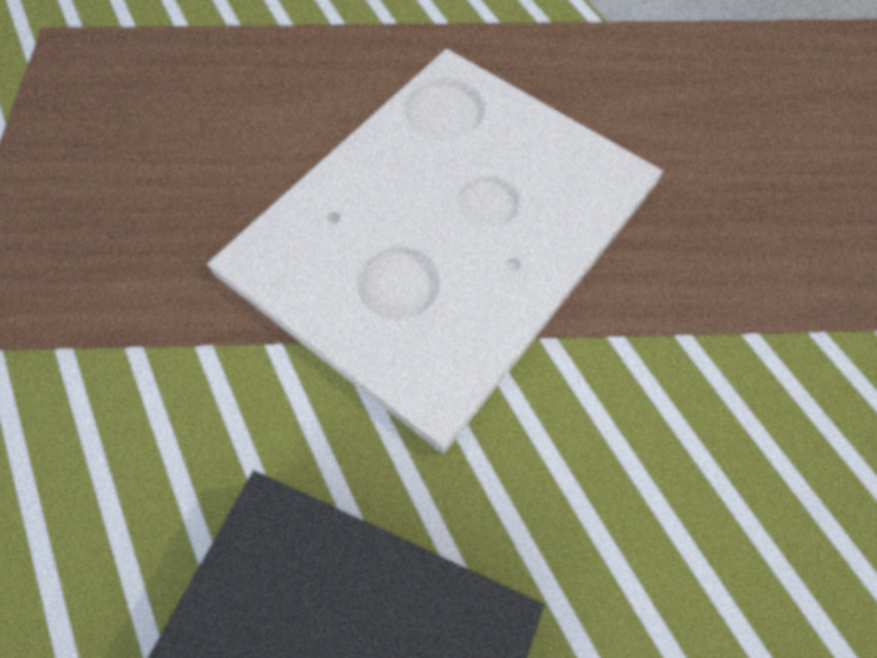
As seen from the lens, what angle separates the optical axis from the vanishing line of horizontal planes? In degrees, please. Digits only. 65
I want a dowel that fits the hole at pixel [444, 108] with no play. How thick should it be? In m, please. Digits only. 0.044
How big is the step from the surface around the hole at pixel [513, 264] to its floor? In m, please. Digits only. 0.003
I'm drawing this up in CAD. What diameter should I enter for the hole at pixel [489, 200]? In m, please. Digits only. 0.031
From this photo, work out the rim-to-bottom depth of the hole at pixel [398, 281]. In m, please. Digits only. 0.006
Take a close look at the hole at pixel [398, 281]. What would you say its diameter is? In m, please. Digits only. 0.039
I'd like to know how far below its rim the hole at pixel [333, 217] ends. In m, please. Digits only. 0.004
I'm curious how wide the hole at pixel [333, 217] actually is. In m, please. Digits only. 0.007
